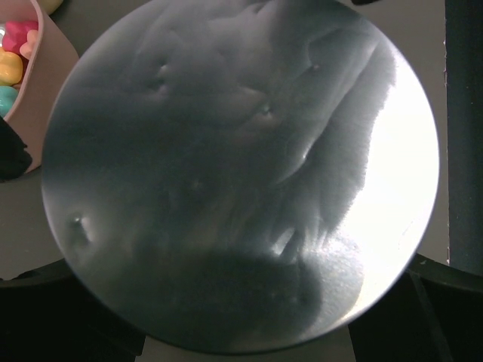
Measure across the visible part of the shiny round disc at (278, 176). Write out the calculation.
Physical size ≈ 8.3 cm
Edges: (43, 176), (437, 176)
Apparent size = 437 - 43 = 394 px
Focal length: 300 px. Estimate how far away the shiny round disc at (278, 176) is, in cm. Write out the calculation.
Distance from the camera = focal length × physical size / apparent size = 300 × 8.3 / 394 = 6.3 cm
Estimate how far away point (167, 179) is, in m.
0.061
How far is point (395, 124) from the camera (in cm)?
6.3
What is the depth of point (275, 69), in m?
0.067
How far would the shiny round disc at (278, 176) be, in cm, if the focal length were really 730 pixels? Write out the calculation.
Distance from the camera = focal length × physical size / apparent size = 730 × 8.3 / 394 = 15.4 cm
